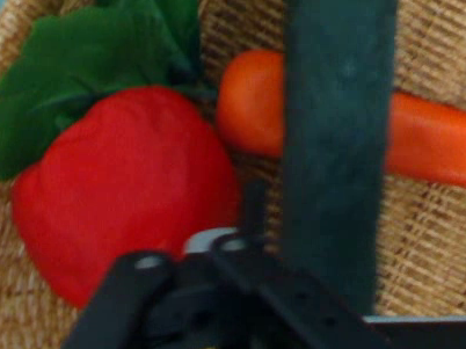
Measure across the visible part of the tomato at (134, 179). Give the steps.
Actual size ≈ 7.4 cm
Endpoints: (23, 241), (217, 135)
Apparent size = √((217 - 23)² + (241 - 135)²) = 221 px
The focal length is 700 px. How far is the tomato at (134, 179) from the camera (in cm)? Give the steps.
Depth = focal length · actual size / apparent size = 700 · 7.4 / 221 = 23.4 cm
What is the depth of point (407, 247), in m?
0.273
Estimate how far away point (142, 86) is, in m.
0.264
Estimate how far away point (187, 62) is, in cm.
27.4
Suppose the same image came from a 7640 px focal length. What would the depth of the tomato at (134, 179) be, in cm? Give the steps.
Depth = focal length · actual size / apparent size = 7640 · 7.4 / 221 = 255.8 cm
